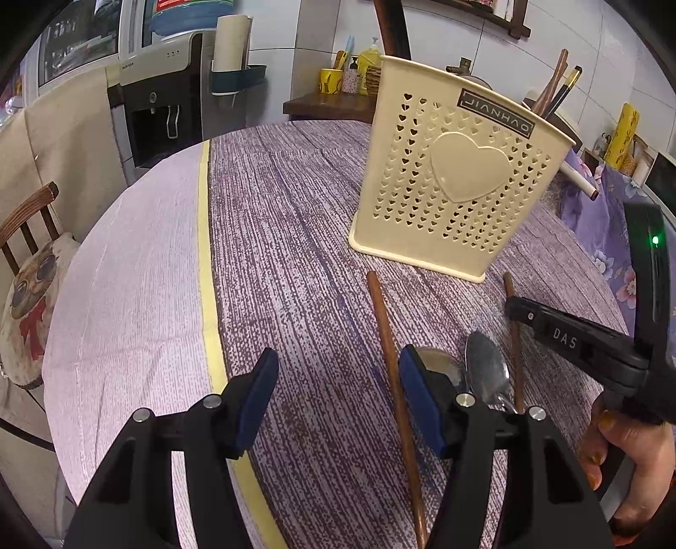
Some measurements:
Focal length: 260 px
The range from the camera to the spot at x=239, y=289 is 174 mm.
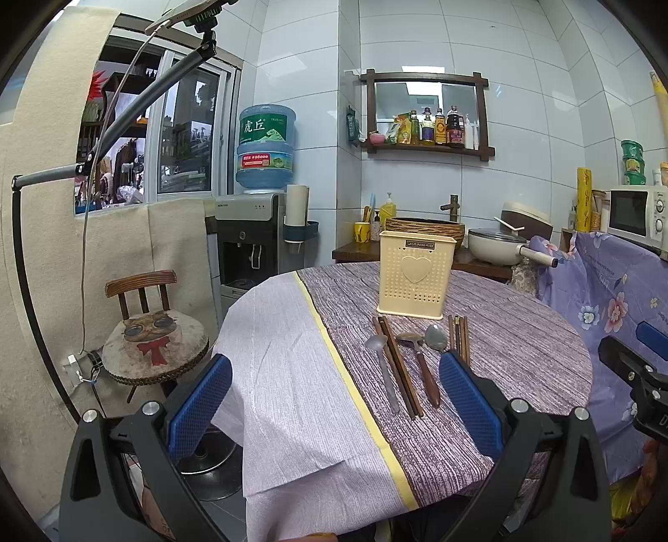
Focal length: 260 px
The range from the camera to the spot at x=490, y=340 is 377 mm.
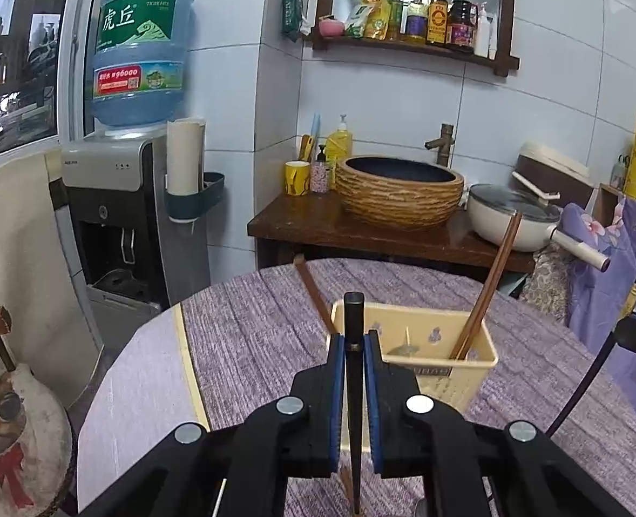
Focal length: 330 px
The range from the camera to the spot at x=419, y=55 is 969 mm.
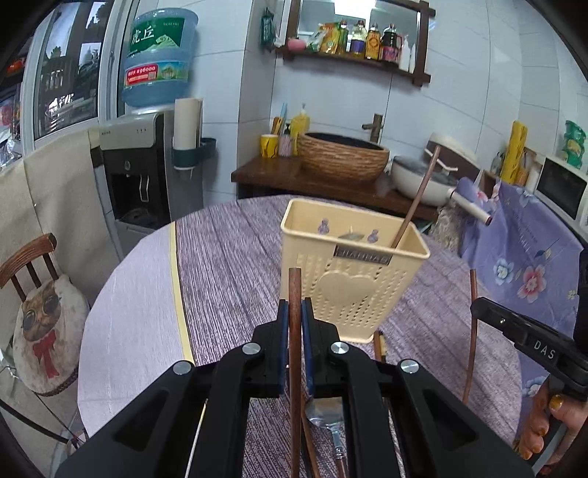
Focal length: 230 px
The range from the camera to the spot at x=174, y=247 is 380 mm.
